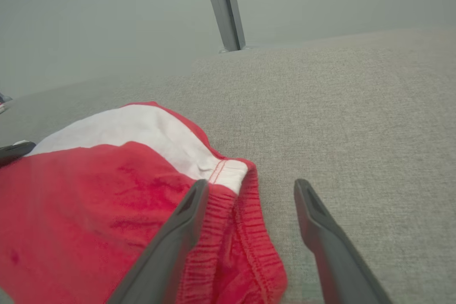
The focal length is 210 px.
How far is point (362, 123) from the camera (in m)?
0.173
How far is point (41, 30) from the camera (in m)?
0.630
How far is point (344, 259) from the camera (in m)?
0.065
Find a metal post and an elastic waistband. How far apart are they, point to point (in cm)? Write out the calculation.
Metal post: pixel (229, 20), depth ≈ 57.8 cm
Elastic waistband: pixel (234, 235), depth ≈ 11.8 cm
Offset in the image plane ≈ 43.7 cm
Depth offset = 57.8 - 11.8 = 46.0 cm
Straight-line distance = √(offset in the image plane² + depth offset²) = √(43.7² + 46.0²) = 63.4 cm
